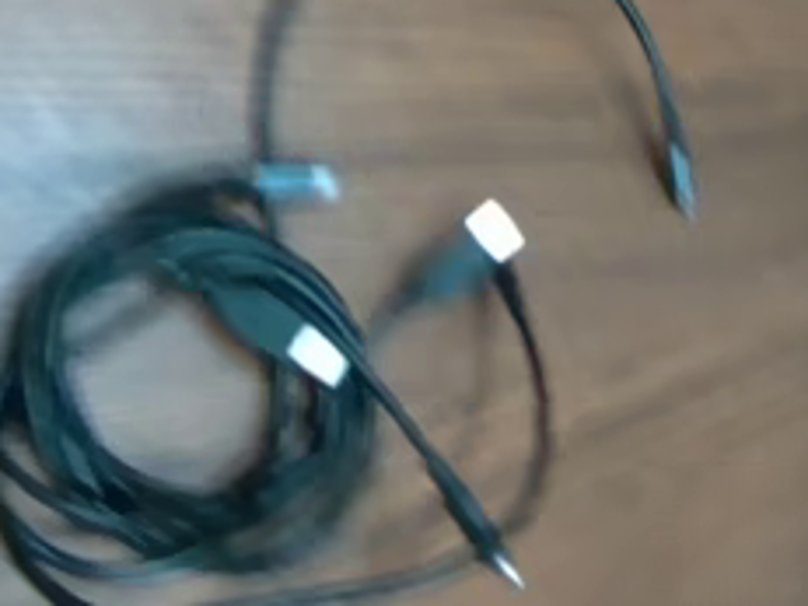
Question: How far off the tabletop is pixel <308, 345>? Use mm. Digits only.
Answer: 19

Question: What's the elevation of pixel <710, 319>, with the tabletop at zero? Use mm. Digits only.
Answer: 0

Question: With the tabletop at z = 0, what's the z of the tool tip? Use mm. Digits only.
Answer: 245

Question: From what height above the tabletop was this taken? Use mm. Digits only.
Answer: 332

